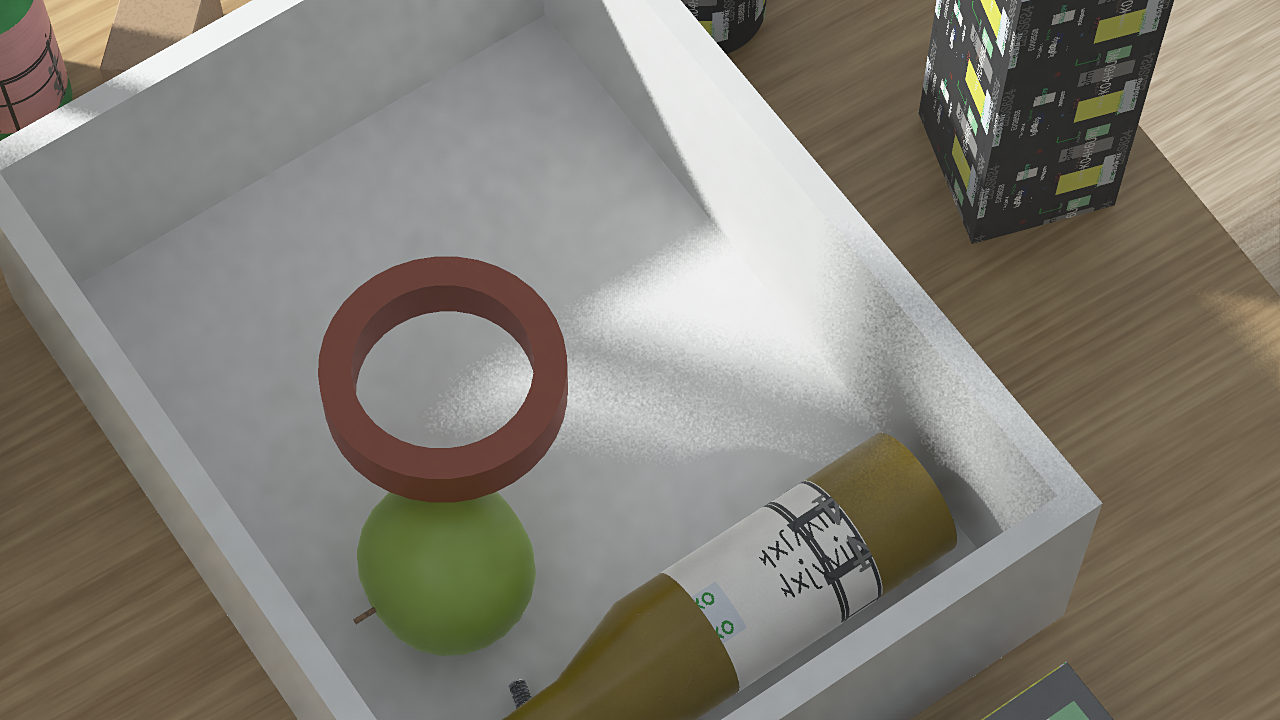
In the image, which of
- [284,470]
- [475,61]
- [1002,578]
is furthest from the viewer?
[475,61]

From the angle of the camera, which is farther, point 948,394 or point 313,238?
point 313,238

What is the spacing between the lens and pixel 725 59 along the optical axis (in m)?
1.25

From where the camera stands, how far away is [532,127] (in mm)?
1373

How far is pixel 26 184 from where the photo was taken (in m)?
1.25

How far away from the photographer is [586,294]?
133.3 centimetres

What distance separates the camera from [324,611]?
49.69 inches

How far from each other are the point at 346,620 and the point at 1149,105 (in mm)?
1075

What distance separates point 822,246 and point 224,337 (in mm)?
284

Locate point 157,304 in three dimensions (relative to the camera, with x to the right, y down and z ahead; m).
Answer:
(-0.222, -0.026, 1.331)

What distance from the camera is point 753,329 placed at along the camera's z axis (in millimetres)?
1324

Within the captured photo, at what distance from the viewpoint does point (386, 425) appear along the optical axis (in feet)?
4.27

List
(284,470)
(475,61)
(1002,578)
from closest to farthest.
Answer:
(1002,578) < (284,470) < (475,61)

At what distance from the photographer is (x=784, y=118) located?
4.523 feet

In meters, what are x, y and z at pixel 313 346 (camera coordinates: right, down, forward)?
(-0.149, -0.006, 1.321)

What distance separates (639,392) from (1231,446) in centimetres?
26.7

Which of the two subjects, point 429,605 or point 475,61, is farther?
point 475,61

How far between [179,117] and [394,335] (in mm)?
140

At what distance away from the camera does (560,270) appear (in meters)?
1.34

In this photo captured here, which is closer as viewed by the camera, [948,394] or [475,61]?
[948,394]

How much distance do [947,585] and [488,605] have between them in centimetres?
19.4

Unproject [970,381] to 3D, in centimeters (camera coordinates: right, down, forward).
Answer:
(13.5, 0.9, 118.2)

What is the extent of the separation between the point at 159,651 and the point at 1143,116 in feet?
3.65
